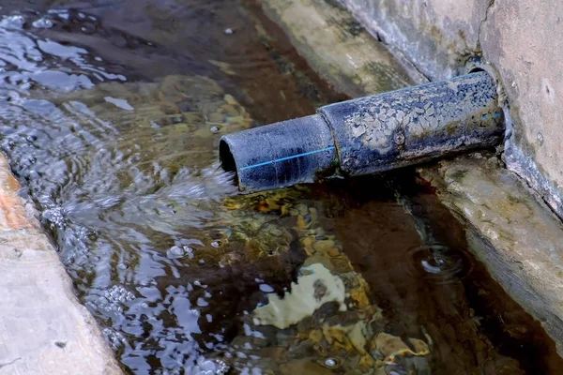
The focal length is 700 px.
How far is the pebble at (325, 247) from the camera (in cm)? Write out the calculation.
Endpoints: (313, 243), (340, 252)
True size ≈ 12.0 cm
Apparent size = √((340 − 313)² + (252 − 243)²) = 28 px
Depth = focal length × true size ÷ apparent size = 700 × 12.0 ÷ 28 = 300.0 cm
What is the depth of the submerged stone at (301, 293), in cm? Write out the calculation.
Endpoints: (253, 313), (344, 285)
True size ≈ 37.5 cm
Apparent size = √((344 − 253)² + (313 − 285)²) = 95 px
Depth = focal length × true size ÷ apparent size = 700 × 37.5 ÷ 95 = 276.3 cm
